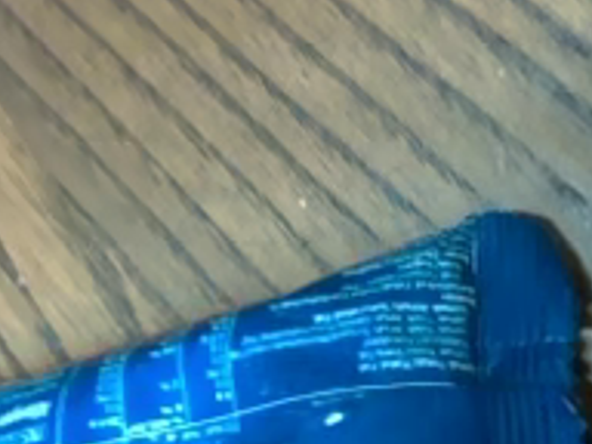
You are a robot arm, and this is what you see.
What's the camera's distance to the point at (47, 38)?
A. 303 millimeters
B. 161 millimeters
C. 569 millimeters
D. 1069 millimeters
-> B.
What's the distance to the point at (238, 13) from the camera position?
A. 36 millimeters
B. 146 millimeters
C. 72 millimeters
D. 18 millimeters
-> B.
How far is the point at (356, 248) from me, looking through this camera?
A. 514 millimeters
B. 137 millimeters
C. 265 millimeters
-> B.
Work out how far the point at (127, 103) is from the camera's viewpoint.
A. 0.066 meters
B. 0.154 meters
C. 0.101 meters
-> B.
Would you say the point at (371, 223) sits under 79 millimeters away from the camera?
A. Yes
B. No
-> B.
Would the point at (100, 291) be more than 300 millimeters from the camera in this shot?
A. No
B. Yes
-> A.
